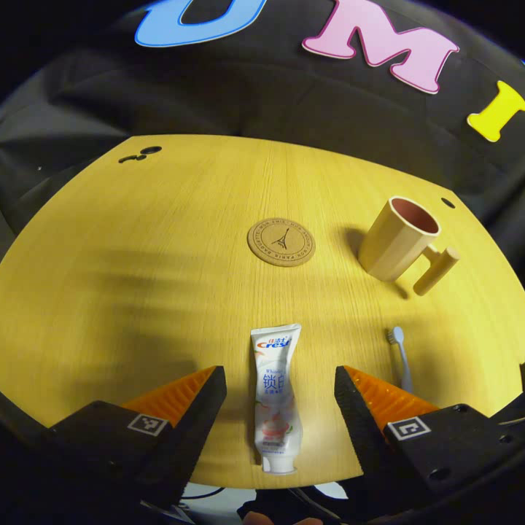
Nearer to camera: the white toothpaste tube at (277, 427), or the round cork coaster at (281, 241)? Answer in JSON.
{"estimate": "white toothpaste tube"}
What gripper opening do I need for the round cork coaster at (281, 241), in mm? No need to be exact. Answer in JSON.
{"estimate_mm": 94}
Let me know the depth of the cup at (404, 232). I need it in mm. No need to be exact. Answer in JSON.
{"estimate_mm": 234}
